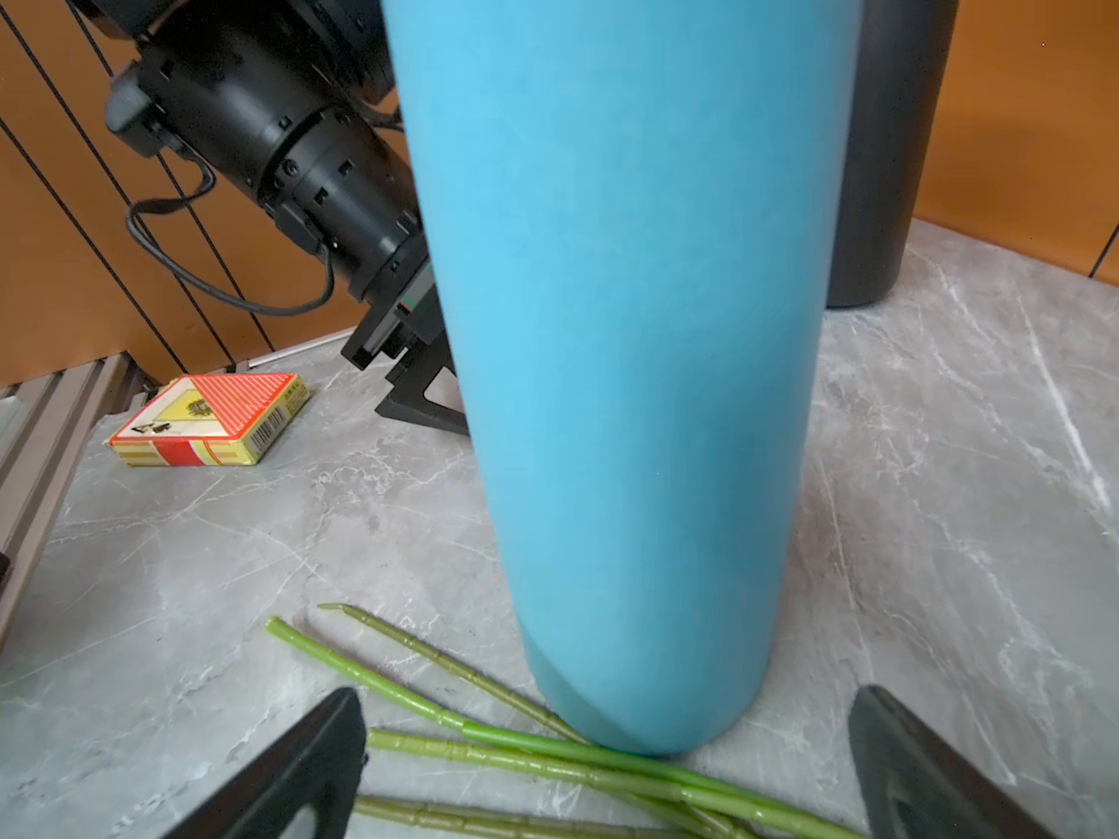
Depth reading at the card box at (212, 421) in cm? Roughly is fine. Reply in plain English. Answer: It's roughly 32 cm from the lens.
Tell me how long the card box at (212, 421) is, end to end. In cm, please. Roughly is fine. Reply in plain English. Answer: My estimate is 10 cm.
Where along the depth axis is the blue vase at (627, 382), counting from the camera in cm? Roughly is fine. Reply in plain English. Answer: Maybe 9 cm.
